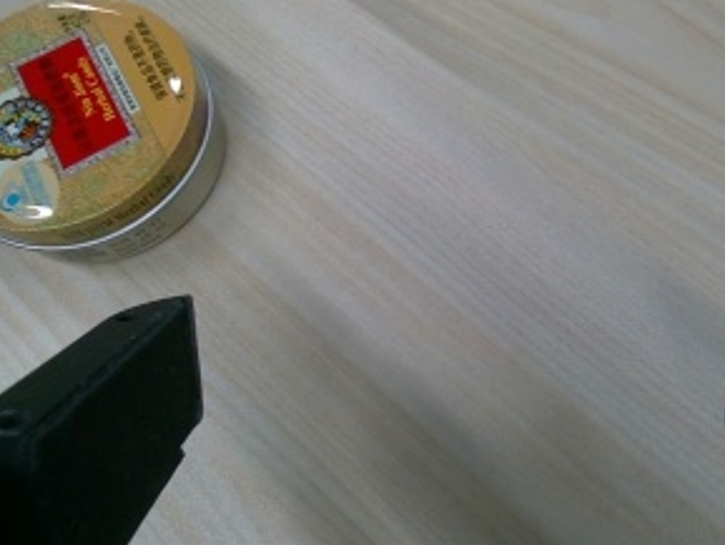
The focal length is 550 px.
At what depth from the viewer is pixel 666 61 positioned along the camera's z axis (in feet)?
0.51

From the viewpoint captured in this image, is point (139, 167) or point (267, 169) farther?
point (267, 169)

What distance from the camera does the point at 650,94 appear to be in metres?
0.15

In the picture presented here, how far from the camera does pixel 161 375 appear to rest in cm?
7.8

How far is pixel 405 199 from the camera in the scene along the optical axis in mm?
150

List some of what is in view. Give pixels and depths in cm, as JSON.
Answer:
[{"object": "tin", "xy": [68, 121], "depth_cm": 13.9}]

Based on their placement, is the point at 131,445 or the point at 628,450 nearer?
the point at 131,445

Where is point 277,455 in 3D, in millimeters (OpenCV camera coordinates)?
(-20, 44, 133)

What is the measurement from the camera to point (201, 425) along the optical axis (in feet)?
0.45

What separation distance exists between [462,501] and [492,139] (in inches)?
3.79

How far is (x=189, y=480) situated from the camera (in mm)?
133

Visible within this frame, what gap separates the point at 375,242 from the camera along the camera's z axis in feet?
0.48

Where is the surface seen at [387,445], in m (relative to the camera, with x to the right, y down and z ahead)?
(0.006, 0.042, 0.131)

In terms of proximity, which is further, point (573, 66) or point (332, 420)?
point (573, 66)

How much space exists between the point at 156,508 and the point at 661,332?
0.13 m

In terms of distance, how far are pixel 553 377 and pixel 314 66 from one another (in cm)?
11.3

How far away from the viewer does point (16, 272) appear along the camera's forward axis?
155 millimetres

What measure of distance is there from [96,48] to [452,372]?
4.84 inches
